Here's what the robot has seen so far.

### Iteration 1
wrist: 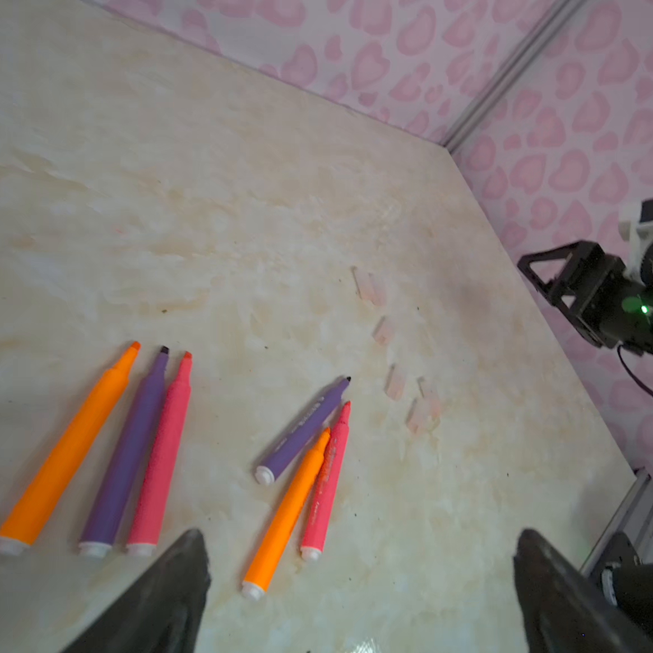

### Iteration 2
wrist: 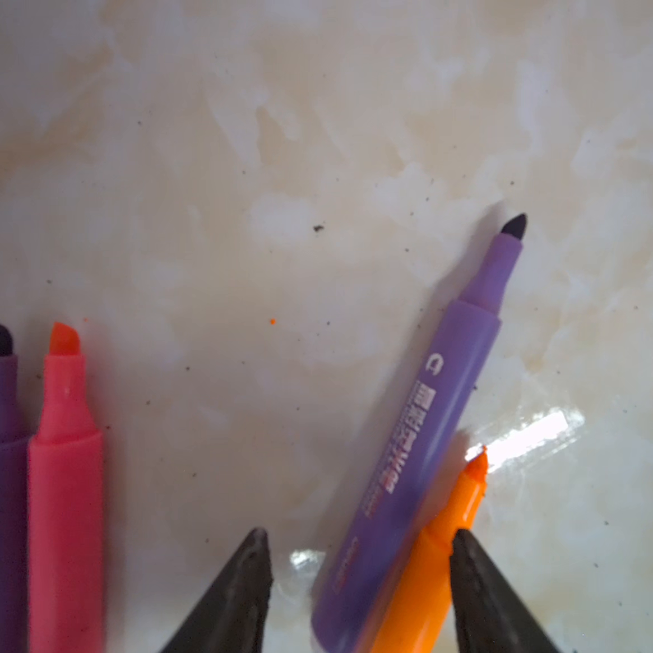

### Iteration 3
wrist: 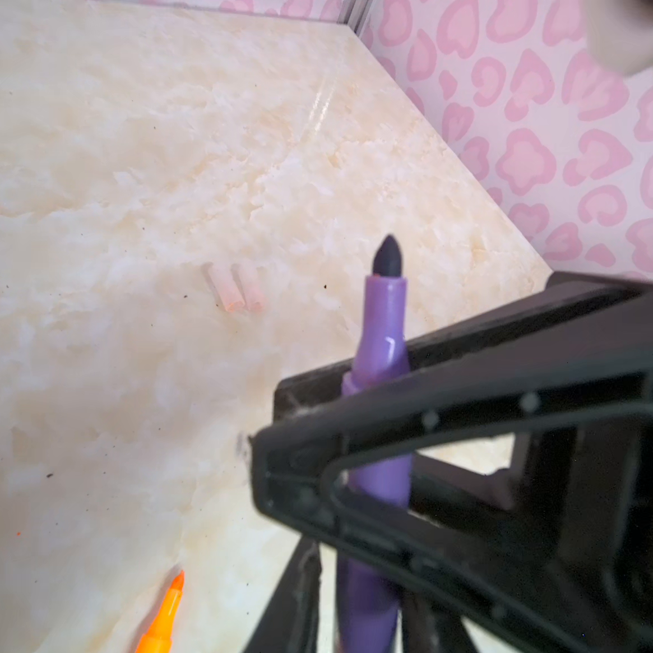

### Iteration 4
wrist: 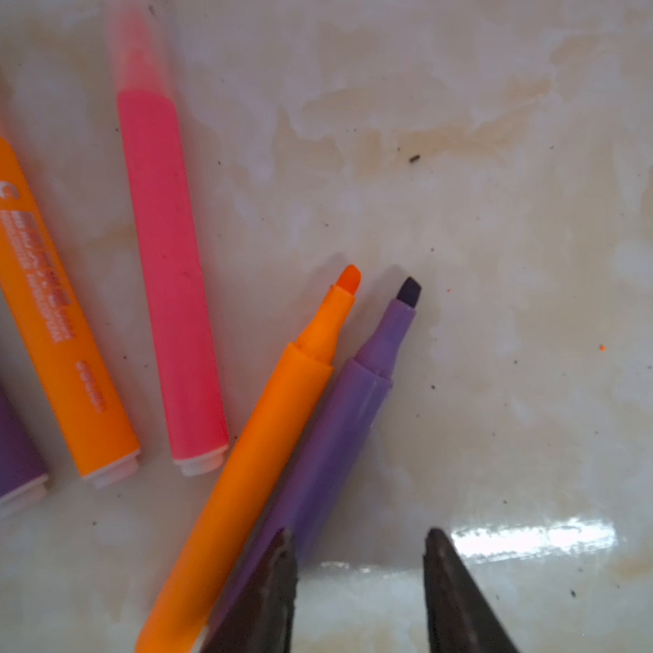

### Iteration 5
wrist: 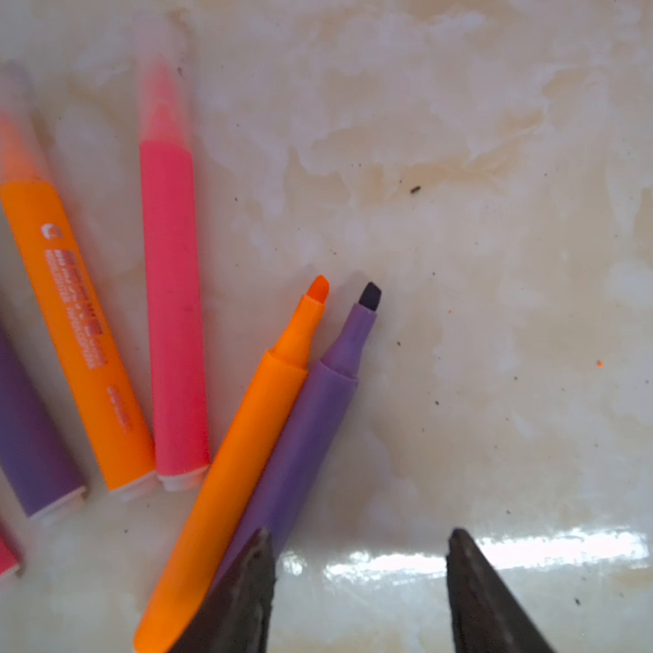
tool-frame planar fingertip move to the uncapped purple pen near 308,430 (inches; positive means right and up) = -0.5, 0.6
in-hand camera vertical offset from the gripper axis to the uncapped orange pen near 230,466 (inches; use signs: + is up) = 0.2
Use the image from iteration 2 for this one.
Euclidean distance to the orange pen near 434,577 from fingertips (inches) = 1.0
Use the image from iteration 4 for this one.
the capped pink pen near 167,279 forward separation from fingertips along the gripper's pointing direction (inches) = 1.5
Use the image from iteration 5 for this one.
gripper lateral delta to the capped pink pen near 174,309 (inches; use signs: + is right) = -2.1
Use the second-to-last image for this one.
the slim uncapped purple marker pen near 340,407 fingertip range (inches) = 1.3
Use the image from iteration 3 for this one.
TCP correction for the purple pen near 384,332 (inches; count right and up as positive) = 0.2, 2.2
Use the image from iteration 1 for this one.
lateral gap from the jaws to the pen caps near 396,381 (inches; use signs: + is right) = 1.7
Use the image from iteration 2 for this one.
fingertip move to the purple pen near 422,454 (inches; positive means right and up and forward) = 0.7, 0.7, 0.5
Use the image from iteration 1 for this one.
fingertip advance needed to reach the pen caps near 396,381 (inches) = 10.7
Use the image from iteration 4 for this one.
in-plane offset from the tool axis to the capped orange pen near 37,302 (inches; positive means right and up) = -3.4, 1.9
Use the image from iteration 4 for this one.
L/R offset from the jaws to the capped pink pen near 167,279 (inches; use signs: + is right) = -2.0
